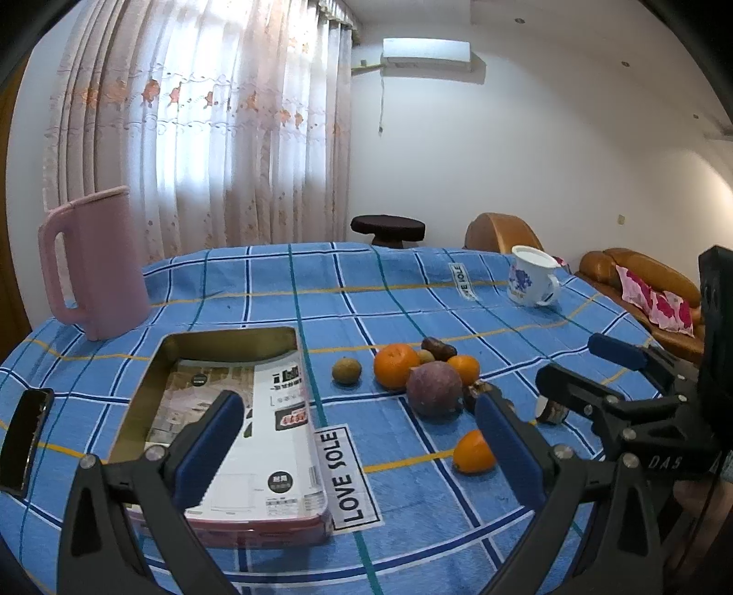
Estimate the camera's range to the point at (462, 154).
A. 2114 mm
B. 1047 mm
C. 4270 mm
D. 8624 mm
A.
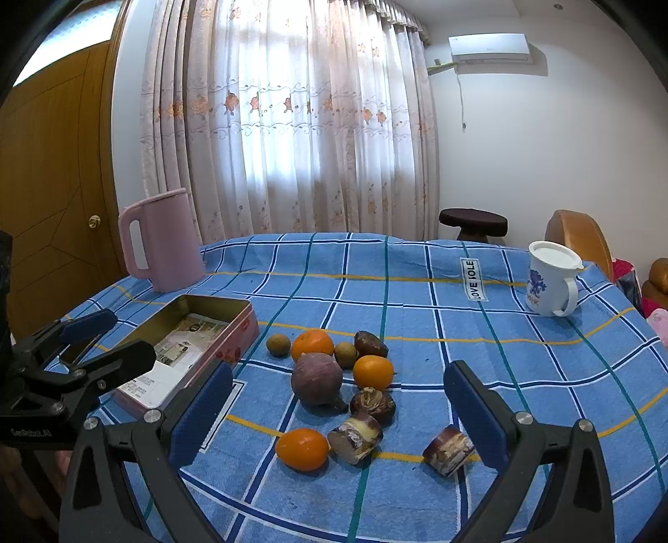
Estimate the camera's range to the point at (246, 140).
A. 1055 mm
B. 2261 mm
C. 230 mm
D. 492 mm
A.
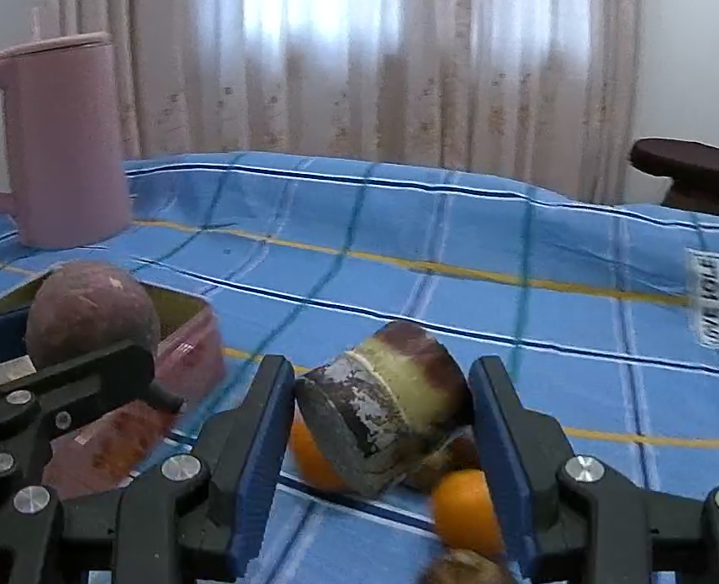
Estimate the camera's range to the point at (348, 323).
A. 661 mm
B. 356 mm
B.
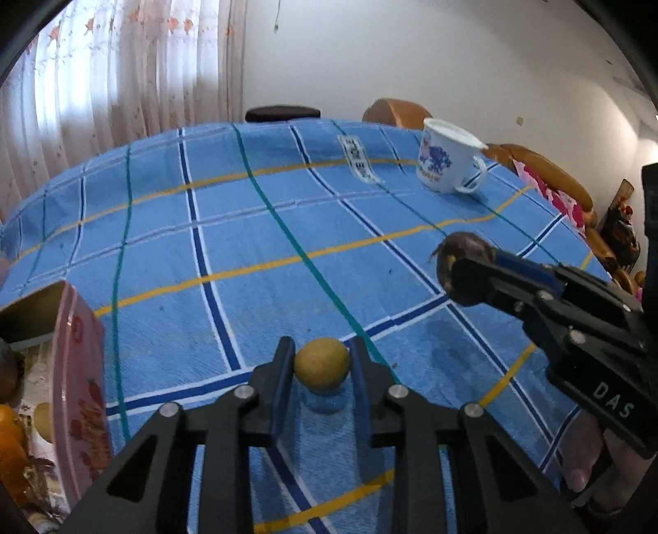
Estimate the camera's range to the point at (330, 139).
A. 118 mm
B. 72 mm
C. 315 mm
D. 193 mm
C.
